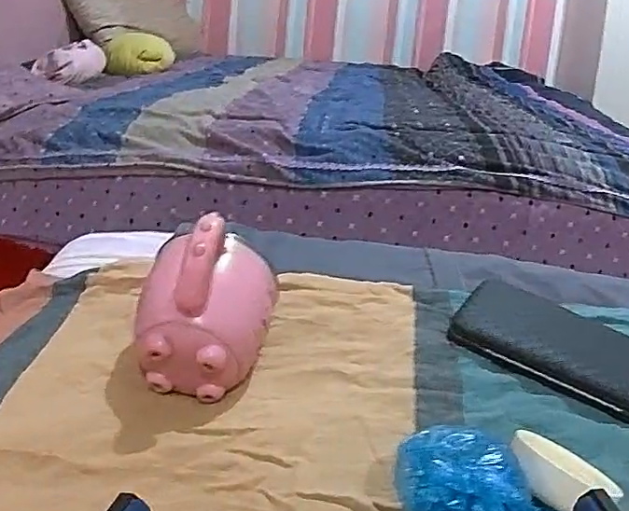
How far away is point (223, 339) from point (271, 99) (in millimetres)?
974

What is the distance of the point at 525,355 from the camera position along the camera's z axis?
1.113 ft

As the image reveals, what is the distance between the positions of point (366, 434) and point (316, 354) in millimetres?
73

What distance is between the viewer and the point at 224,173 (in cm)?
91.8

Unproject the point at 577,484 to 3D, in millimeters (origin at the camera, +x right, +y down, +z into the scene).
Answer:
(111, 94, 212)

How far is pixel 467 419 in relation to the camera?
300 mm

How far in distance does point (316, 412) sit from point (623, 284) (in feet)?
1.055

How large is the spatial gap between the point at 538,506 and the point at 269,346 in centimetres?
19.5

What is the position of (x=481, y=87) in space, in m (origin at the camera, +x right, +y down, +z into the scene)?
(0.582, -0.621, 1.962)

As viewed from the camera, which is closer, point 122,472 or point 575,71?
point 122,472

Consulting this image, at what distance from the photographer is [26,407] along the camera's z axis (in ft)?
0.912

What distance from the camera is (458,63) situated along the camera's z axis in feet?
8.176

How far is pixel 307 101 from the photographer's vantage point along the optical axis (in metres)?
1.181

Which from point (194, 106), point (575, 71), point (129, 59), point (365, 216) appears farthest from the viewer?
point (575, 71)

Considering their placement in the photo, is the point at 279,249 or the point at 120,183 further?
the point at 120,183

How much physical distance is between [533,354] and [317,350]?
0.443 feet

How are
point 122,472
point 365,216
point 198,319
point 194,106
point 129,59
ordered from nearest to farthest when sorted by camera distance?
point 122,472 < point 198,319 < point 365,216 < point 194,106 < point 129,59

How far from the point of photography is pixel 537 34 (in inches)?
100.45

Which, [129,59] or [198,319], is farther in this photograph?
[129,59]

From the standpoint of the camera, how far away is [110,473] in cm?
24.3

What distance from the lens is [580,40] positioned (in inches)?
89.71

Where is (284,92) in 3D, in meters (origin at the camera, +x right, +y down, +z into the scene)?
(-0.072, -0.374, 1.287)

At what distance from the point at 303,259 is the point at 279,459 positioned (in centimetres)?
21.0
